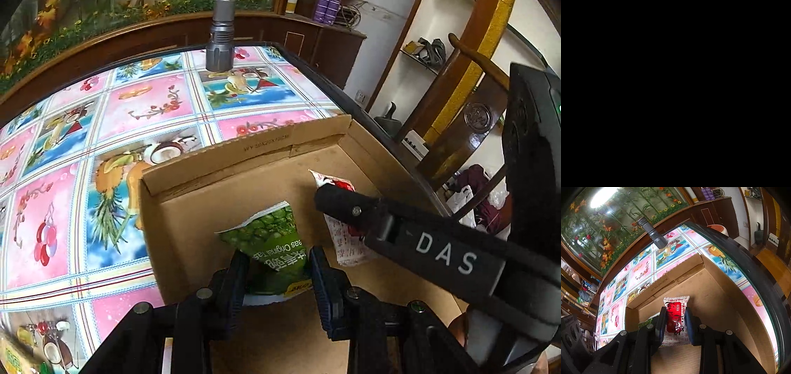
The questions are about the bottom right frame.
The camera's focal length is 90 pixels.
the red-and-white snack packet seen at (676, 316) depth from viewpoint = 10.6 cm
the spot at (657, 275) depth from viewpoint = 24.8 cm
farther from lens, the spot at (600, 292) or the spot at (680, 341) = the spot at (600, 292)
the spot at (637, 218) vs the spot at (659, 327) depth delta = 73.4 cm
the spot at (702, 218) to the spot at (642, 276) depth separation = 59.6 cm
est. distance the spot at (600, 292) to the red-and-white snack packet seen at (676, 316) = 168.7 cm
